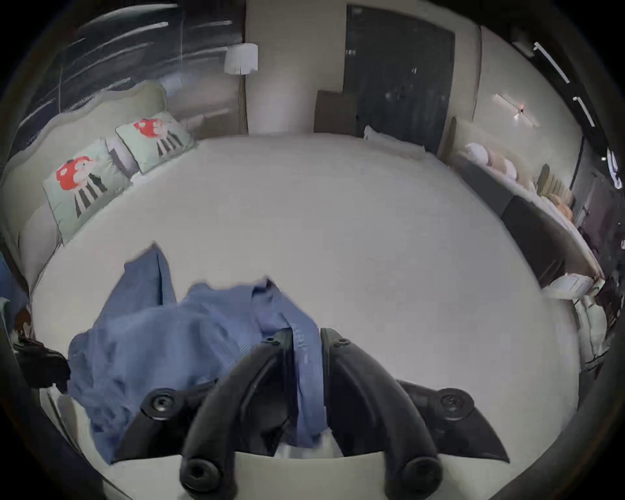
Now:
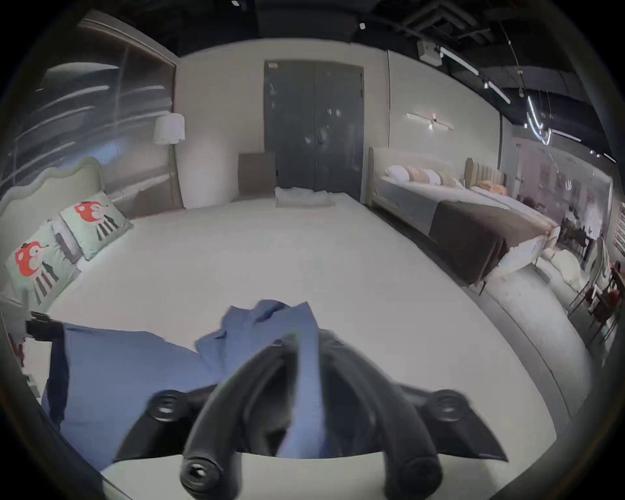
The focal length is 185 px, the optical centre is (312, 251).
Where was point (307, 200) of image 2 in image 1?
[396, 148]
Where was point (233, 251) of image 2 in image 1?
[328, 174]
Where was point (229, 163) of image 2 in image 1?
[303, 100]
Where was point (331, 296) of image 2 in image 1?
[439, 242]
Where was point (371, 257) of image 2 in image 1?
[467, 220]
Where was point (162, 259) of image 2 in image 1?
[240, 171]
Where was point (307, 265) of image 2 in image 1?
[411, 206]
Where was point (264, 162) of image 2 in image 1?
[345, 104]
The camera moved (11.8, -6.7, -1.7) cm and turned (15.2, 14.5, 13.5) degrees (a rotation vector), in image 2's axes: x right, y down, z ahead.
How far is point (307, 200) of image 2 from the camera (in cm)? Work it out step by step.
In image 1: (396, 148)
Lens distortion: too large to triangulate
Depth ~ 91.4 cm
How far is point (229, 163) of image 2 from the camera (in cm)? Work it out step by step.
In image 1: (303, 100)
Lens distortion: too large to triangulate
Depth ~ 222.1 cm
